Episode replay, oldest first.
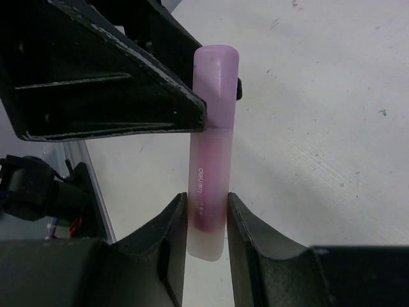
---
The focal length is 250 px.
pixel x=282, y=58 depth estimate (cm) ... 35.1
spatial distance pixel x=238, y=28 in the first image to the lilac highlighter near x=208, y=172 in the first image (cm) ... 38.0
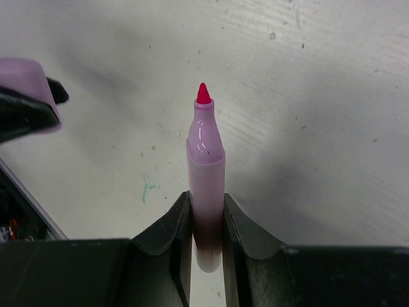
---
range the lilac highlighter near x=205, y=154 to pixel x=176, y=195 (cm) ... 10.6
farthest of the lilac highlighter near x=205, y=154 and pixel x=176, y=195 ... pixel x=176, y=195
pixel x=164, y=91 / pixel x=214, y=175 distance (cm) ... 10.3
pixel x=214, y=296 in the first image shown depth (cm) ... 27.9
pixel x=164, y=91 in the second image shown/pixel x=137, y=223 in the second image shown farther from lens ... pixel x=137, y=223 in the second image shown
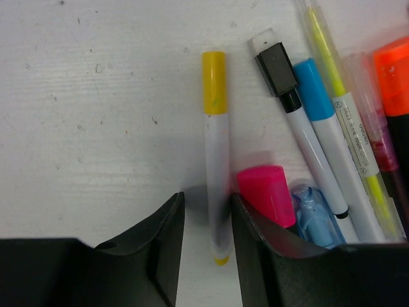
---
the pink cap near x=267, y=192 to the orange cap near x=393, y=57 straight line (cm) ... 8.5
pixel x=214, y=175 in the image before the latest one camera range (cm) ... 10.0
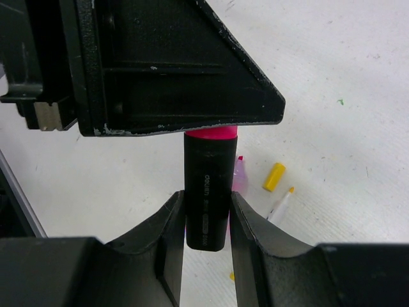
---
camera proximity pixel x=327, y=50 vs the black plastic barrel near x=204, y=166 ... black plastic barrel near x=204, y=166
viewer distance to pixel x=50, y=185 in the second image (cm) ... 31.0
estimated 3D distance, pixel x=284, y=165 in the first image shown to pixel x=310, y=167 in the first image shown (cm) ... 2.9
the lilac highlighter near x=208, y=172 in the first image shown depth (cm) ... 13.0
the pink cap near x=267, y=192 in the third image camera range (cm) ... 13.1
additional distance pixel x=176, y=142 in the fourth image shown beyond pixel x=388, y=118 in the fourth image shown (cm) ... 6.4
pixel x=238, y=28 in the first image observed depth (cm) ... 42.9
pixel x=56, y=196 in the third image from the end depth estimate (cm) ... 30.8
